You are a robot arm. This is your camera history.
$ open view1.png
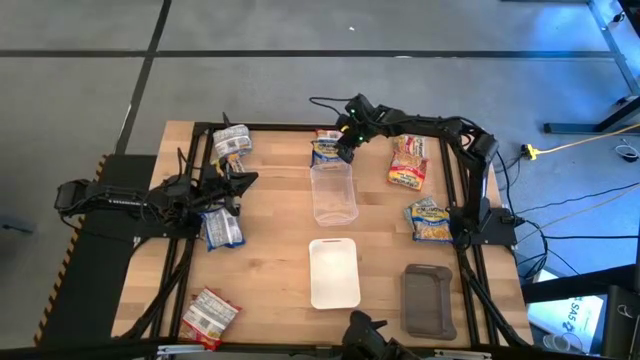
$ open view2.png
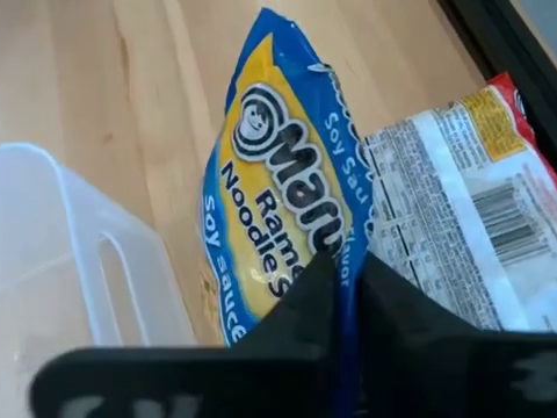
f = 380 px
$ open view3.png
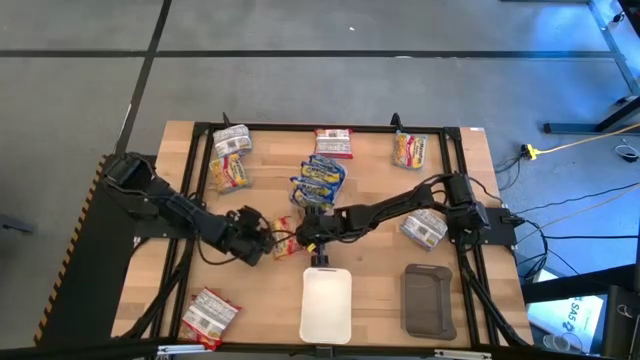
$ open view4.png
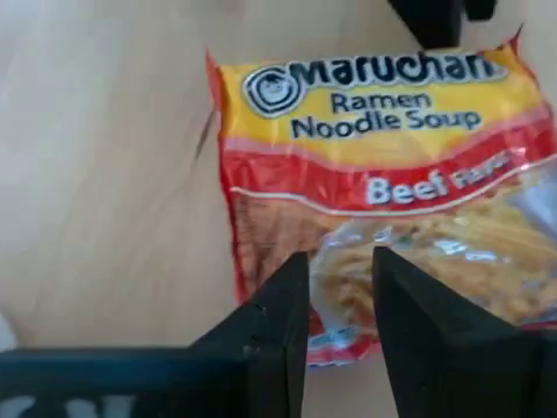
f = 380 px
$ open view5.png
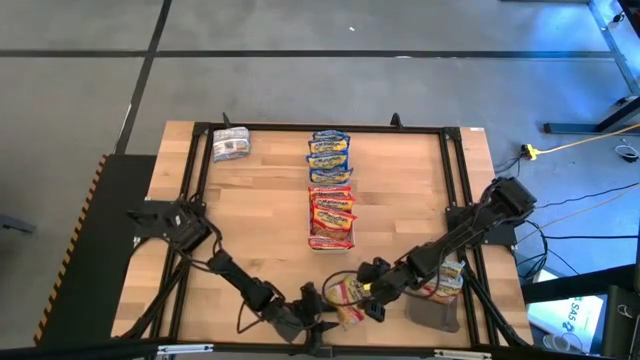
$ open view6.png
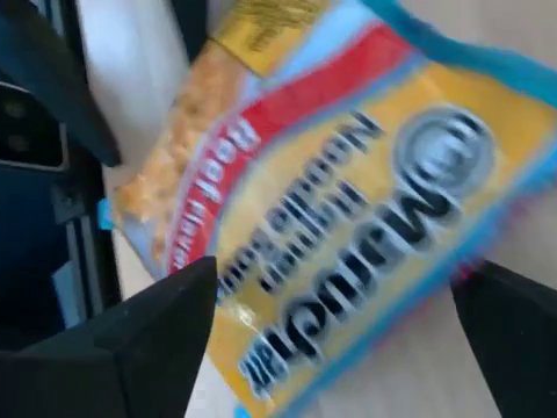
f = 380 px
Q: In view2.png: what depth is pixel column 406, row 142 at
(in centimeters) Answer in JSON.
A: {"value_cm": 15.7}
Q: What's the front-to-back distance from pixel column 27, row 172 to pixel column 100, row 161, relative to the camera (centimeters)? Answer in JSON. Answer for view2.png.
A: {"value_cm": 7.3}
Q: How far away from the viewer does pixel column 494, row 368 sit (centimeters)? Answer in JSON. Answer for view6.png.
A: {"value_cm": 8.4}
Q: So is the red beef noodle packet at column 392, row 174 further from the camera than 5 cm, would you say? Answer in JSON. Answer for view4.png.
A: {"value": true}
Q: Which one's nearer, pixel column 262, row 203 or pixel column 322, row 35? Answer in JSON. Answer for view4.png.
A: {"value": "pixel column 262, row 203"}
